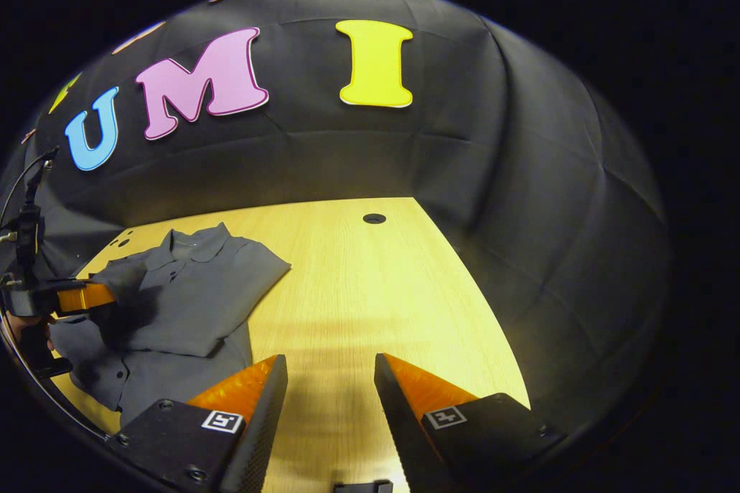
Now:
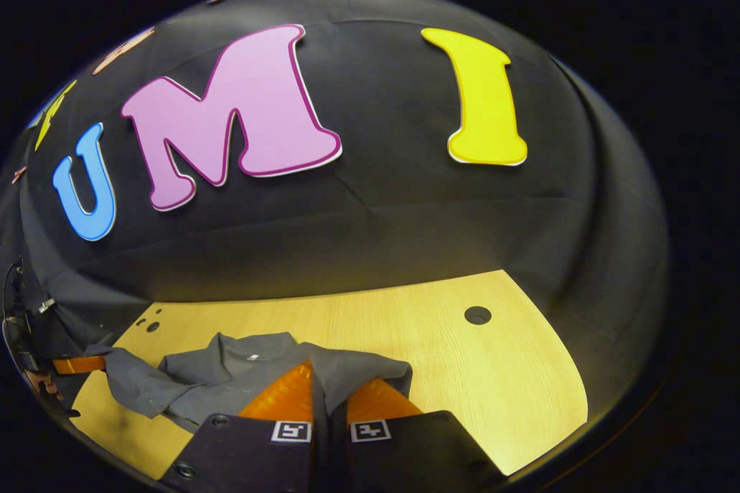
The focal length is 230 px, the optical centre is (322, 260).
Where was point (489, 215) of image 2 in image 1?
[383, 144]
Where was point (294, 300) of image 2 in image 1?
[237, 211]
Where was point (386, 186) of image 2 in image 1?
[297, 120]
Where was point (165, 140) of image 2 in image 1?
[163, 96]
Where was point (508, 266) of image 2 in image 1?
[417, 195]
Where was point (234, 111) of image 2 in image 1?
[209, 79]
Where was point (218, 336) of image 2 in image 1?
[171, 232]
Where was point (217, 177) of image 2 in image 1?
[192, 116]
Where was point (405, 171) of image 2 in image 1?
[310, 111]
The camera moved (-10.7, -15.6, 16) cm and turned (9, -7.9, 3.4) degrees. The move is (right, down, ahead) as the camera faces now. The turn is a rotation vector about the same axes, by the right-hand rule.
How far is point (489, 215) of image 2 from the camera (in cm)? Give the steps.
Same point in image 1: (383, 144)
Lens distortion: too large to triangulate
Estimated depth ≈ 32.8 cm
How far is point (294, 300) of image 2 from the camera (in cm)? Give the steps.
Same point in image 1: (237, 211)
Lens distortion: too large to triangulate
Estimated depth ≈ 53.7 cm
